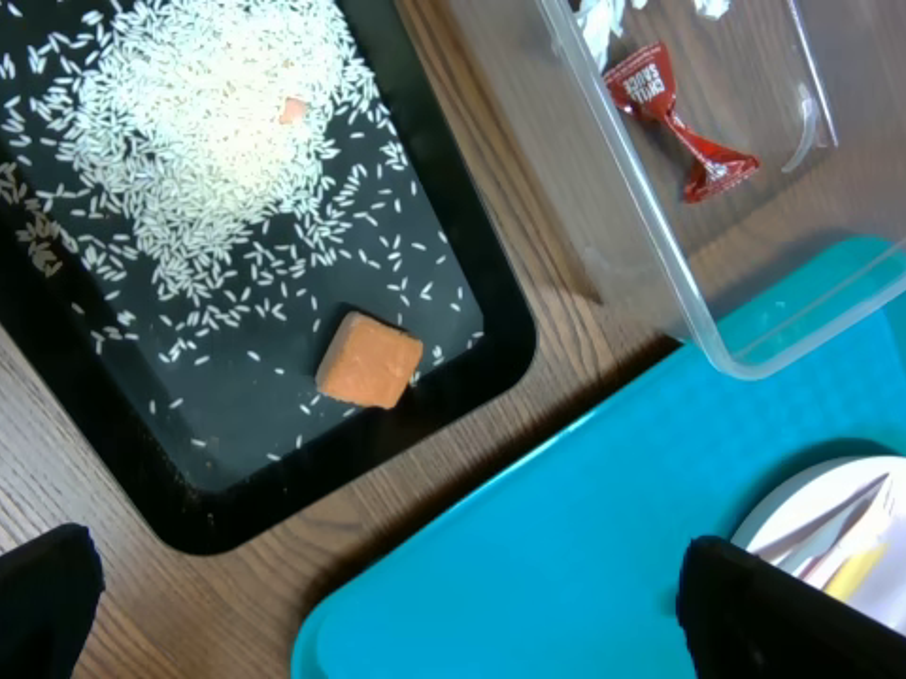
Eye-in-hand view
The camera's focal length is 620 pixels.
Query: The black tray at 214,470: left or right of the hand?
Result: left
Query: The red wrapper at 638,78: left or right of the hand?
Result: right
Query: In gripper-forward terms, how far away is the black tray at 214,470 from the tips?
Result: ~0.165 m
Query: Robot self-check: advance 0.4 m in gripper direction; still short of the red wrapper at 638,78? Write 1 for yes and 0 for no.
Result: 0
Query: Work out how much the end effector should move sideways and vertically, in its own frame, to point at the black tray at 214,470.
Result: left 0.084 m; down 0.112 m
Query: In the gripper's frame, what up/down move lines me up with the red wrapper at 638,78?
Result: up 0.058 m
